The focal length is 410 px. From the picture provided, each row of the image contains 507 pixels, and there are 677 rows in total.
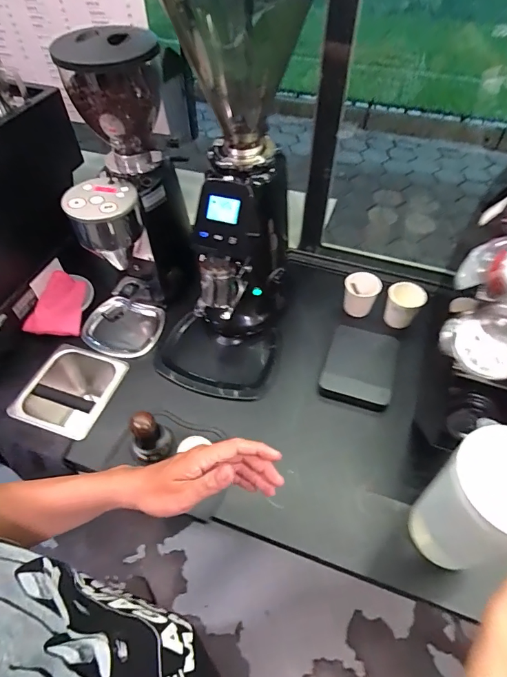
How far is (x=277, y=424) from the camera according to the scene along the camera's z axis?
73.9 centimetres

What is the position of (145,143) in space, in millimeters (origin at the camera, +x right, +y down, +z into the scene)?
(-187, -337, 704)

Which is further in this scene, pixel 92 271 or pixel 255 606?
pixel 255 606

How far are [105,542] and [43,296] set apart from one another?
40.51 inches

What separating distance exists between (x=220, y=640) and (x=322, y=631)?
0.327 metres

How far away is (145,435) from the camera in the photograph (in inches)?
25.09

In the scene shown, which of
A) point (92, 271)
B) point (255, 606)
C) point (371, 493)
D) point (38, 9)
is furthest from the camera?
point (255, 606)

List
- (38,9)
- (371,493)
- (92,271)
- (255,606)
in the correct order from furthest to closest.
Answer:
(255,606)
(92,271)
(38,9)
(371,493)

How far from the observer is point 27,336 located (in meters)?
0.845

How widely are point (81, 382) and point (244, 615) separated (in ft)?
3.162

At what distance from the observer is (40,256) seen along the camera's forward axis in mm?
856

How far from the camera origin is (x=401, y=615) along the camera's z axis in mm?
1291

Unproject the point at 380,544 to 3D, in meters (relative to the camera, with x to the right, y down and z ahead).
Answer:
(0.193, 0.314, 0.618)

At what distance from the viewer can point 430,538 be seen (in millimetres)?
579

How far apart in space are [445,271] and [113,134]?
2.393 ft

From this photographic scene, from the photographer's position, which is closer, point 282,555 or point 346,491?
point 346,491

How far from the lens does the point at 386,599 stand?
1320mm

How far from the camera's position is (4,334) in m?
0.820

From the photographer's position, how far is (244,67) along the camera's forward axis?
44.45 inches

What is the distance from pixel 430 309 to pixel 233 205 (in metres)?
0.507

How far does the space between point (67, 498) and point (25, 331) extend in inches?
20.59

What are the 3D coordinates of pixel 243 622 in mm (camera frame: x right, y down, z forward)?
(-32, 913, 1310)
